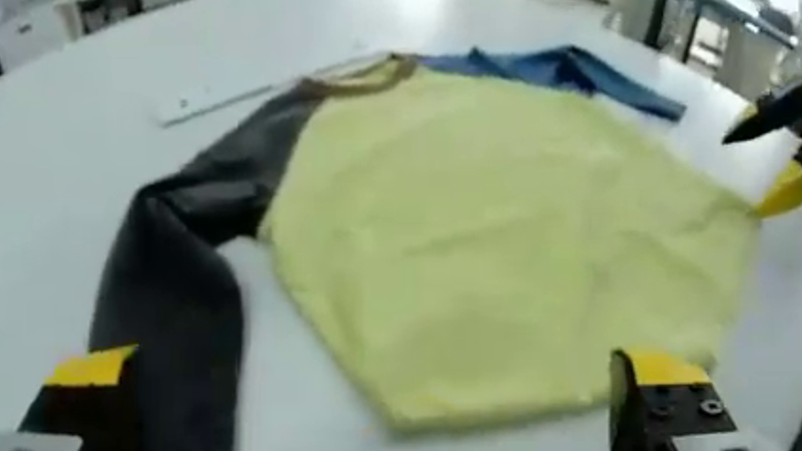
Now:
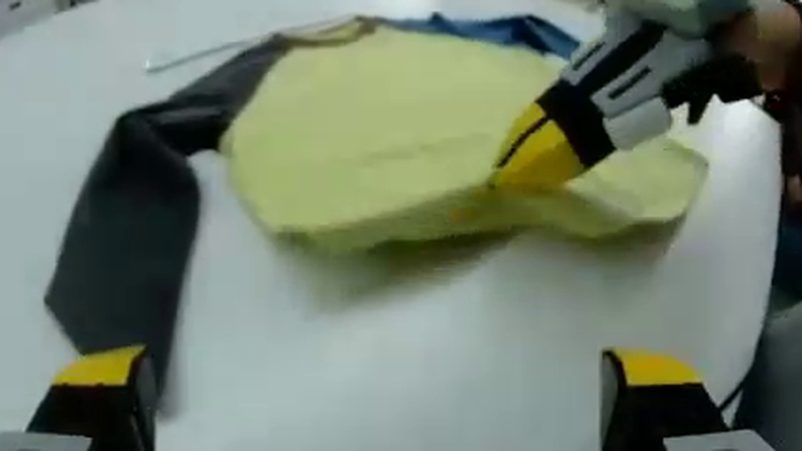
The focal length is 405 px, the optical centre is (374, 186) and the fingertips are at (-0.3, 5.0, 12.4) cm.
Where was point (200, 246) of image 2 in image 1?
[250, 368]
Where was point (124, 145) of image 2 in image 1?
[146, 236]
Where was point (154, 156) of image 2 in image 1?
[183, 252]
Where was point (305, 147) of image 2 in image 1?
[357, 235]
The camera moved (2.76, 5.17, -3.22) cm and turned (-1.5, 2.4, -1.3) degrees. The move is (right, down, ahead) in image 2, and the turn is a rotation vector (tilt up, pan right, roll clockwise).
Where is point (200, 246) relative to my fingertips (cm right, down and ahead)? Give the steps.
Same point in image 1: (250, 368)
Lens distortion: too large to triangulate
Estimated depth ≈ 21.7 cm
Right of the camera ≈ -10.1 cm
Down from the camera ≈ 3.5 cm
From the fingertips = (right, down, depth) − fingertips = (-10.1, 3.5, 21.7) − (-0.3, 5.0, 12.4) = (-9.8, -1.5, 9.3) cm
Would closing now pinch that exact spot? no
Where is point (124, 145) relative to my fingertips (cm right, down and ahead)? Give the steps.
Same point in image 1: (146, 236)
Lens distortion: too large to triangulate
Estimated depth ≈ 25.3 cm
Right of the camera ≈ -18.2 cm
Down from the camera ≈ -3.0 cm
From the fingertips = (right, down, depth) − fingertips = (-18.2, -3.0, 25.3) − (-0.3, 5.0, 12.4) = (-17.9, -8.0, 12.9) cm
Would closing now pinch that exact spot? no
